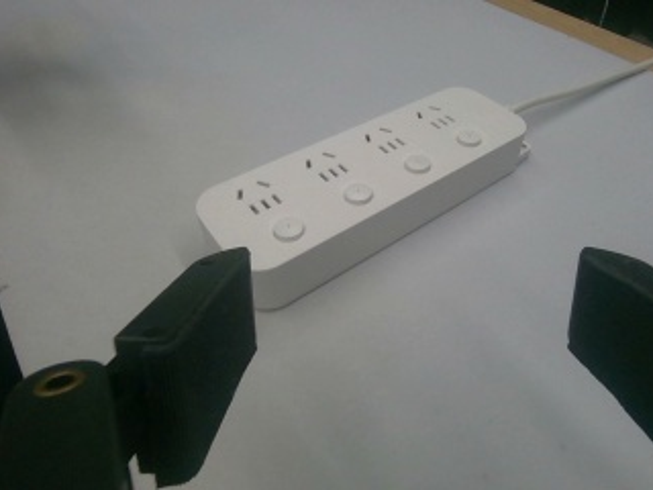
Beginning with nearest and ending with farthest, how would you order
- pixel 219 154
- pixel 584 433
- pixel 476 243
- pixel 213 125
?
pixel 584 433 < pixel 476 243 < pixel 219 154 < pixel 213 125

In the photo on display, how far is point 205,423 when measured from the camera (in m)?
0.076

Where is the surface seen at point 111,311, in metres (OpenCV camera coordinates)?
(-0.104, 0.032, 0.224)

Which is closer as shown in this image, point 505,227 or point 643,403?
point 643,403

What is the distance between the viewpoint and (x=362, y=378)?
196mm

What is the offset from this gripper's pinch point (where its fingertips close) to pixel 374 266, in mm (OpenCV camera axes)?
(8, 5, 127)

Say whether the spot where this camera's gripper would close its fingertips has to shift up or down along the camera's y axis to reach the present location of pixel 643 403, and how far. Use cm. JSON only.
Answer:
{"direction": "down", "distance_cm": 2.2}

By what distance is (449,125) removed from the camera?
0.270 metres

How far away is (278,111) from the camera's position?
34.0cm

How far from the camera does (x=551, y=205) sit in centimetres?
26.6

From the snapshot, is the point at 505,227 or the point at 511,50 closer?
the point at 505,227

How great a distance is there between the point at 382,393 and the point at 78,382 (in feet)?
0.485

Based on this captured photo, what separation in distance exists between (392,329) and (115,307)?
13.6 centimetres

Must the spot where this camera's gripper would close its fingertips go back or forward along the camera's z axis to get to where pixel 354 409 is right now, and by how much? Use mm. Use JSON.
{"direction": "forward", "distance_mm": 76}

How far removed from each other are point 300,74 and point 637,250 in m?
0.283

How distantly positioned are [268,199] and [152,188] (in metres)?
0.096

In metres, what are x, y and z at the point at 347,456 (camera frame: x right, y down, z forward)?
(0.009, 0.084, 0.175)

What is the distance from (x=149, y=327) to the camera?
7.0cm

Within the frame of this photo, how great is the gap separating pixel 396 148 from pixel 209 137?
0.457 feet

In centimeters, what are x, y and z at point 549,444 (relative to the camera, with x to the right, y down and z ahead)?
(9.2, 8.2, 17.4)

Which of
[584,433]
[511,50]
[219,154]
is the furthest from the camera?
[511,50]

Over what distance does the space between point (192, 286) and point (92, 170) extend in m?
0.255

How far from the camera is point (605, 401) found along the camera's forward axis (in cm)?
18.5

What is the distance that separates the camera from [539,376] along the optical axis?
193mm

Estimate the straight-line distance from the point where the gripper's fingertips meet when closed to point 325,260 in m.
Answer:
0.109

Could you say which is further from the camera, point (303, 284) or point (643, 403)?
point (303, 284)

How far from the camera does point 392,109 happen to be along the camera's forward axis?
1.115 ft
